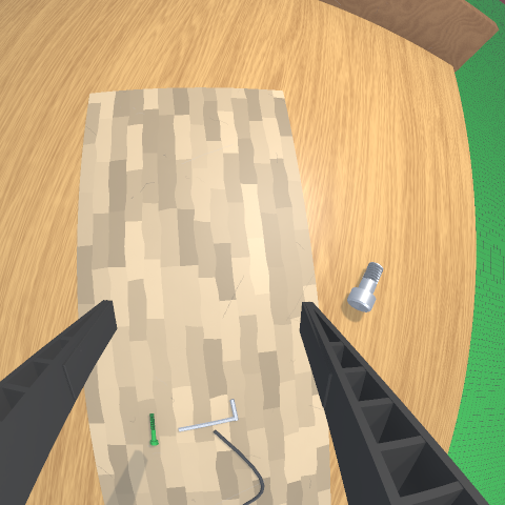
How far must the jaws travel forward to reach the level of the bolt at pixel (153, 430) (centimeters)? Round it. Tell me briefly.
About 8 centimeters, forward only.
Checking: how far is the bolt at pixel (366, 288) from my camera right now (centimeters)? Round it. Answer in a sentence.
I'd say 28 centimeters.
With depth held fixed, what translation aligns the gripper with the bolt at pixel (153, 430) (centimeters)? Round it. Answer in a sentence.
6 centimeters to the left and 15 centimeters down should do it.
How far do the fingertips need to slide left or right to match up with the bolt at pixel (366, 288) (centimeters)? Round it. Tell me briefly.
Maybe 13 centimeters to the right.
From the end effector's own viewpoint, up or down to point at the hex key? Answer in a sentence.
That's a move down.
how far from pixel (216, 83) are the gripper tips right now
Answer in centimeters. Round it. Tell me briefly.
29 centimeters, roughly.
Give the along-axis distance from the fingertip plane to the hex key. Answer in centimeters. Round it. Tell me briefly.
Still 9 centimeters.
Fingertips to pixel (63, 289): how far (centimeters)? Round it. Tell me briefly.
Roughly 20 centimeters.
